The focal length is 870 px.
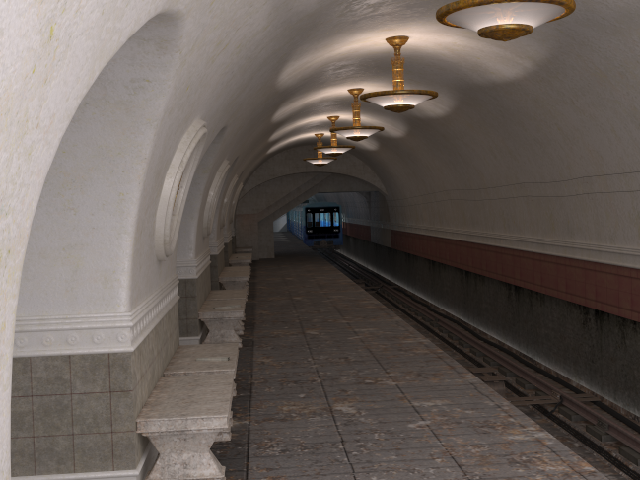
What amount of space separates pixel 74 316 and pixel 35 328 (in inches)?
9.9

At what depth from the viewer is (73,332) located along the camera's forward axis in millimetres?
5742

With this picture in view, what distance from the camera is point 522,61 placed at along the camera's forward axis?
1088cm

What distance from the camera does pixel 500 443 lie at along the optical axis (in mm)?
6777

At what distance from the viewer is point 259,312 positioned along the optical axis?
15.8 m

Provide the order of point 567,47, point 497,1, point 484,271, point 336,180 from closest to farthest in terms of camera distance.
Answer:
1. point 497,1
2. point 567,47
3. point 484,271
4. point 336,180

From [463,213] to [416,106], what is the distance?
12.9ft

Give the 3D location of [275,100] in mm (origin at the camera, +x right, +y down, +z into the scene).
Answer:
(-663, -2098, 13097)

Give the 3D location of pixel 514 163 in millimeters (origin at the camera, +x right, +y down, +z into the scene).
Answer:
(3329, -1318, 14896)

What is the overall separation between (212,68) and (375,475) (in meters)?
3.12

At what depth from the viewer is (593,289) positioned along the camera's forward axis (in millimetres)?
12420

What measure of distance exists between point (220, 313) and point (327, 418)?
4.37 m

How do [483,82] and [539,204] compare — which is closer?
[483,82]

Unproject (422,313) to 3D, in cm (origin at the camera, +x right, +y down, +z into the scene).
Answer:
(262, 189, 2230)

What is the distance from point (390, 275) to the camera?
3281 centimetres

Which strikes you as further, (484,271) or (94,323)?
(484,271)

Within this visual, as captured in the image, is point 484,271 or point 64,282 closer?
point 64,282

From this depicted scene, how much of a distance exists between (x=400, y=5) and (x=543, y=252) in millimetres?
6497

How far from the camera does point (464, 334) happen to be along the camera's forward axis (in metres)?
17.7

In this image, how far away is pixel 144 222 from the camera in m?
6.16

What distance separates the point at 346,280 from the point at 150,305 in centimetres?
1534

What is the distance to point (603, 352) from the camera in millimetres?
12401

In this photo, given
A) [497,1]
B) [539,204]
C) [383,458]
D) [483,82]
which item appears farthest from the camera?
[539,204]
